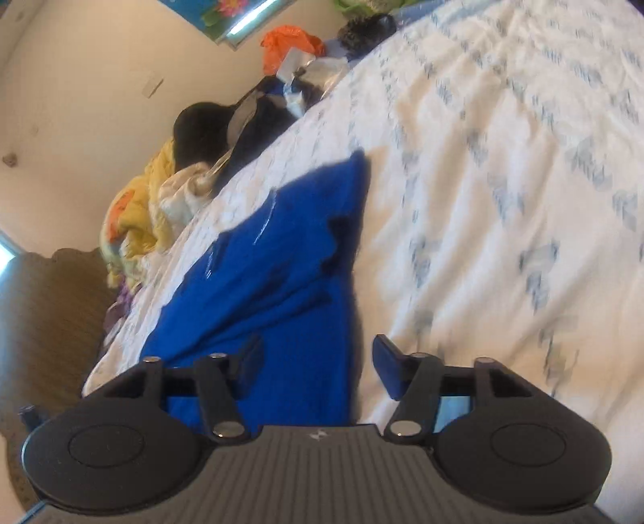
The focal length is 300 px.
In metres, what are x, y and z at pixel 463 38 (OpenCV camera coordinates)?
(0.195, -0.313, 0.277)

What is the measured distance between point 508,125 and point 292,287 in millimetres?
212

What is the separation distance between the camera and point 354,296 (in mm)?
201

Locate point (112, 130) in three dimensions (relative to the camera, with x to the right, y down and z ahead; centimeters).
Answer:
(-154.4, -104.8, 166.6)

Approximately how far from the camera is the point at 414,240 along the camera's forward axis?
187mm

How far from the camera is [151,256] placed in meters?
0.778

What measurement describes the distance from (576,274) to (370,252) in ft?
0.458

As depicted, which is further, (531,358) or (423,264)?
(423,264)

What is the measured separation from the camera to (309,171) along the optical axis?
1.167 feet

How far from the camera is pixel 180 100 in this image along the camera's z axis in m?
1.731

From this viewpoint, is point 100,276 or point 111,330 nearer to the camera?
point 111,330

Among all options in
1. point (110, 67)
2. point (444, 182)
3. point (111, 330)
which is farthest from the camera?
point (110, 67)

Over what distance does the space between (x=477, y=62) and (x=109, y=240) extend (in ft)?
3.800

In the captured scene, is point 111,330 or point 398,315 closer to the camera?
point 398,315

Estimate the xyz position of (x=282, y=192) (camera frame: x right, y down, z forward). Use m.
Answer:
(-0.048, -0.102, 0.384)

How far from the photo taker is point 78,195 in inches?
70.84

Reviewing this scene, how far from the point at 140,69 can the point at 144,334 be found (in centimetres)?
202.9

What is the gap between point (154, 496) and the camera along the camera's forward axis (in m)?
0.034

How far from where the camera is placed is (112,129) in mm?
1668

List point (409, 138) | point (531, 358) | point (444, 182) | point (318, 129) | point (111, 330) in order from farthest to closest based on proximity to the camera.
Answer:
point (111, 330)
point (318, 129)
point (409, 138)
point (444, 182)
point (531, 358)

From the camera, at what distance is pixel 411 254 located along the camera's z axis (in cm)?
18.3

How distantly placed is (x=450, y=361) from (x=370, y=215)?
139 millimetres

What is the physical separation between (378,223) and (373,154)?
101 millimetres
